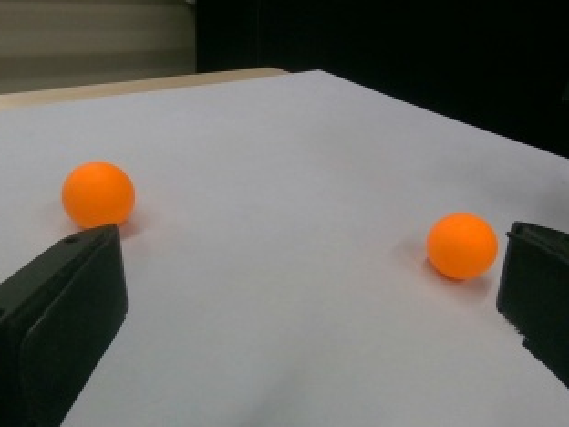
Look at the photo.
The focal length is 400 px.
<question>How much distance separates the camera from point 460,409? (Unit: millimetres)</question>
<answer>Seen from the camera, point 460,409 lies at a depth of 175 mm.</answer>
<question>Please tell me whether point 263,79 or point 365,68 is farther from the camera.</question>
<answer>Of point 263,79 and point 365,68, the more distant from the viewpoint is point 365,68.</answer>
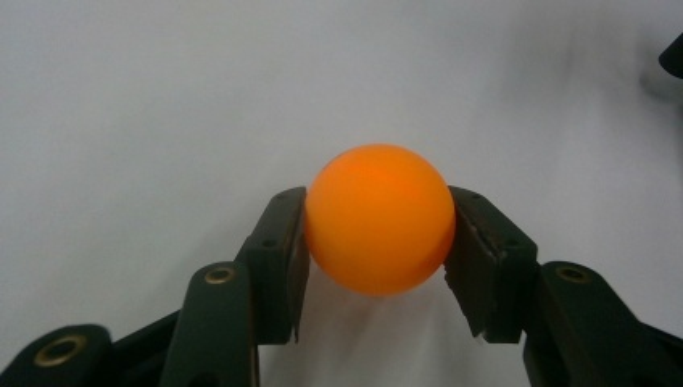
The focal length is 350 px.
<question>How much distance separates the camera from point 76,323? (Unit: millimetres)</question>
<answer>Seen from the camera, point 76,323 lies at a depth of 104 mm.</answer>
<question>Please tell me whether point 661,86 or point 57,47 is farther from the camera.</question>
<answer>Of point 661,86 and point 57,47, the more distant from the viewpoint is point 661,86.</answer>
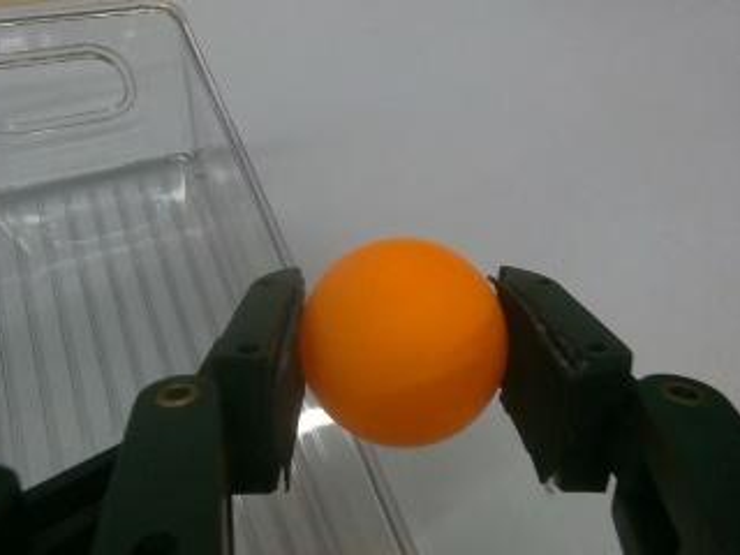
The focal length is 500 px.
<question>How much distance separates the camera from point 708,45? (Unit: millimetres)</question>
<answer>Seen from the camera, point 708,45 lies at a depth of 357 mm.</answer>
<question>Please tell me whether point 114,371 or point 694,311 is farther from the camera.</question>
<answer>Of point 114,371 and point 694,311, the more distant from the viewpoint is point 694,311.</answer>
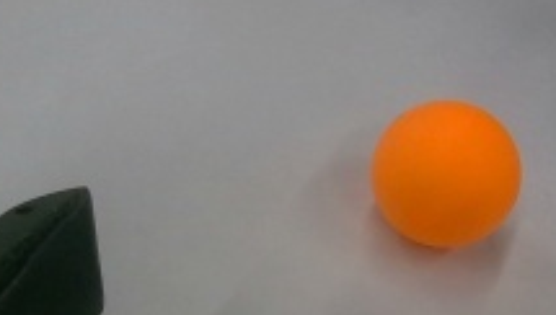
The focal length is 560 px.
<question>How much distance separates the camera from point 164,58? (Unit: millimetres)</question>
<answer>Seen from the camera, point 164,58 lies at a depth of 213 mm.</answer>
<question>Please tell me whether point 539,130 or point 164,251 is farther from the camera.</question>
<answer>Of point 539,130 and point 164,251, the more distant from the viewpoint is point 539,130.</answer>
